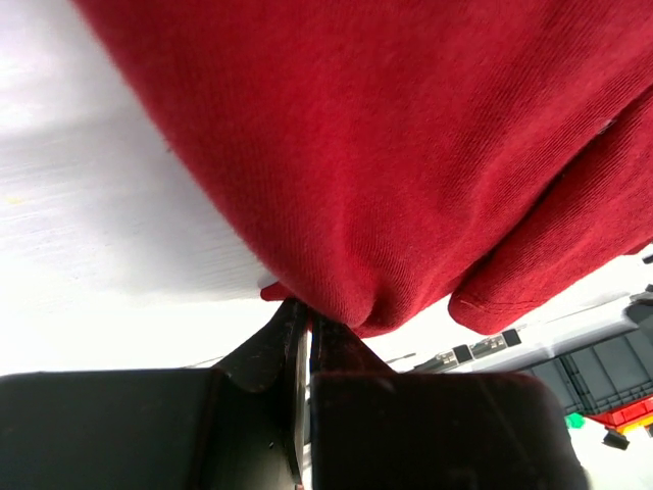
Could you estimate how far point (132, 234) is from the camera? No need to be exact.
9 cm
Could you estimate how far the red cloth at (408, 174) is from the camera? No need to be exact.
10 cm
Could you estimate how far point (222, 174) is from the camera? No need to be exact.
8 cm
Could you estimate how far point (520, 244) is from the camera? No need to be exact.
14 cm
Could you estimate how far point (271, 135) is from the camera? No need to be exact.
7 cm
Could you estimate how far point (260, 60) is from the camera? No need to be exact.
6 cm
